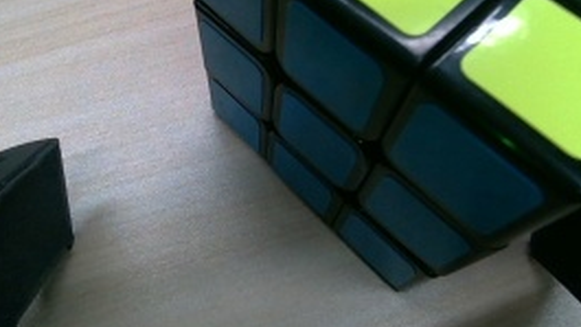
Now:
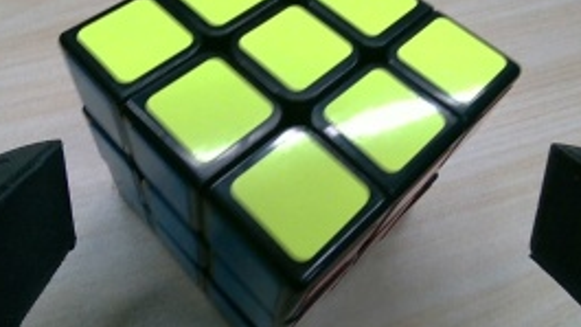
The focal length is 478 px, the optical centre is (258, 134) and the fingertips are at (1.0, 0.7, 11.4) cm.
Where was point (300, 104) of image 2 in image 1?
out of view
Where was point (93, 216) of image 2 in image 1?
[188, 142]
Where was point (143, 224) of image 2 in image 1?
[249, 149]
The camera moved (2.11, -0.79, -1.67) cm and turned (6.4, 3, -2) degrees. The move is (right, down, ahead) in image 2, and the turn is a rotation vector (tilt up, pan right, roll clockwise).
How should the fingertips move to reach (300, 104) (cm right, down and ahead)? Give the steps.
In image 1: out of view, so can't triangulate
Depth ≈ 7.2 cm
Right of the camera = (x - centre x) × depth / focal length = (300 - 258) × 7.2 / 478 = 0.6 cm
Down from the camera = (y - centre y) × depth / focal length = (104 - 134) × 7.2 / 478 = -0.5 cm
Offset = (right, down, depth) - fingertips = (0.6, -0.5, 7.2) - (1.0, 0.7, 11.4) = (-0.4, -1.2, -4.2) cm
Is that point where the fingertips would close? no
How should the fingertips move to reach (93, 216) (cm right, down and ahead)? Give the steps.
In image 1: (188, 142)
Lens distortion: small
Corrected for the turn = (188, 142) rotated by (-6.4, -3, 2) degrees = (160, 193)
Disparity in x = 160 - 93 = 67 px
Pixels from centre = 160 - 258 = -98 px
Depth = (focal length × move right - pixels from centre × move ahead) / disparity = (478 × 2.11 - (-98) × (-1.67)) / 67 = (1008.58 - 163.66) / 67 = 844.92 / 67 = 12.6 cm
Right of the camera = (x - centre x) × depth / focal length = (93 - 258) × 12.6 / 478 = -4.3 cm
Down from the camera = (y - centre y) × depth / focal length = (216 - 134) × 12.6 / 478 = 2.2 cm
Offset = (right, down, depth) - fingertips = (-4.3, 2.2, 12.6) - (1.0, 0.7, 11.4) = (-5.3, 1.5, 1.2) cm
Is that point where the fingertips would close? no
